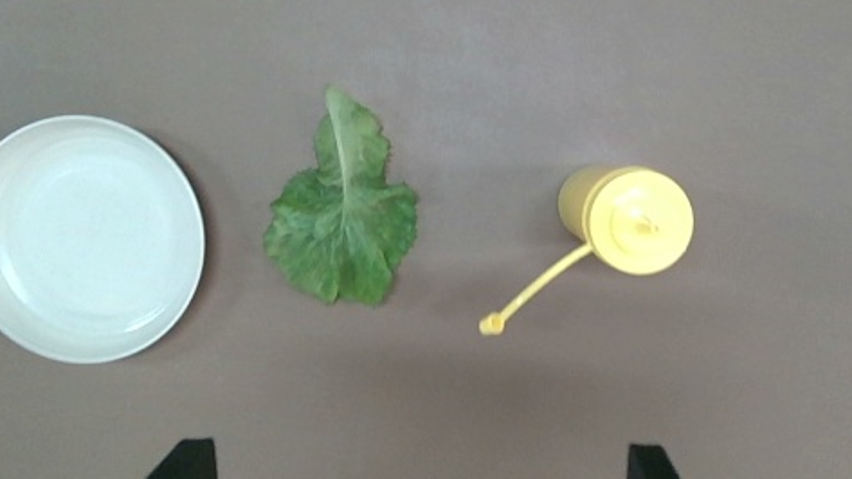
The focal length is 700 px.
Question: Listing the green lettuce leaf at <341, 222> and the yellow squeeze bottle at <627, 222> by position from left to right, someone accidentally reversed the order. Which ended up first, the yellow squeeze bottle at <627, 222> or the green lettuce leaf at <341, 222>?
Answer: the yellow squeeze bottle

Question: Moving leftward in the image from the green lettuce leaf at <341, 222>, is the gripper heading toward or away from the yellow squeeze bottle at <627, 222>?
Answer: away from

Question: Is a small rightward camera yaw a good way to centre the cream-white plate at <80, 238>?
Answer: no

